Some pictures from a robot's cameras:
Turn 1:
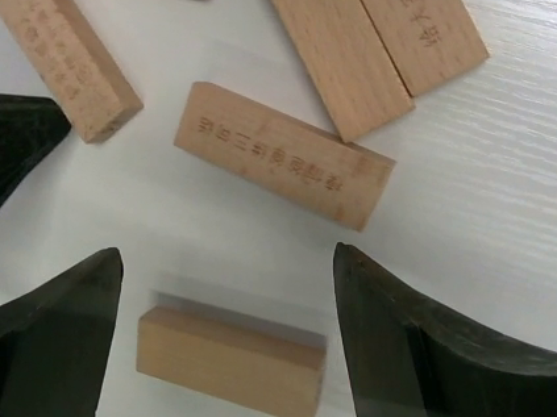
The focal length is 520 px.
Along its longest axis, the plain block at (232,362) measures 7.5 cm.
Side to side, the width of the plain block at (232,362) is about 2.8 cm.
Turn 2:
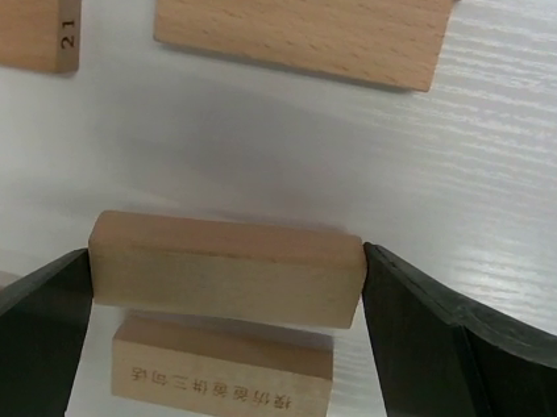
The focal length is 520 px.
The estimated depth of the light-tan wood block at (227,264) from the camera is 13.9 cm.
